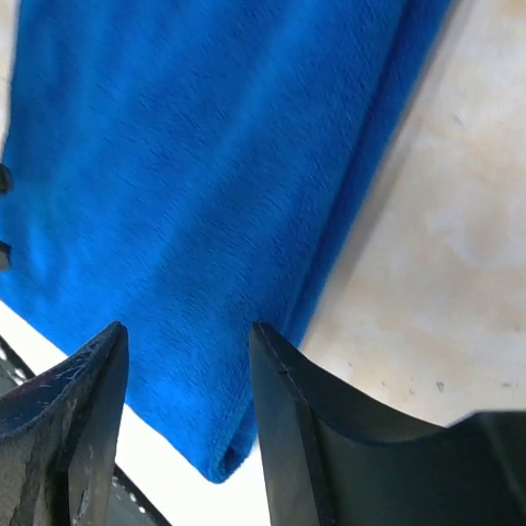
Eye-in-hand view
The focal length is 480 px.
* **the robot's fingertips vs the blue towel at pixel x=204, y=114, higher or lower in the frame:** lower
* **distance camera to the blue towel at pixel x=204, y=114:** 0.156m
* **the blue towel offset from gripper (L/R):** 0.004m to the right
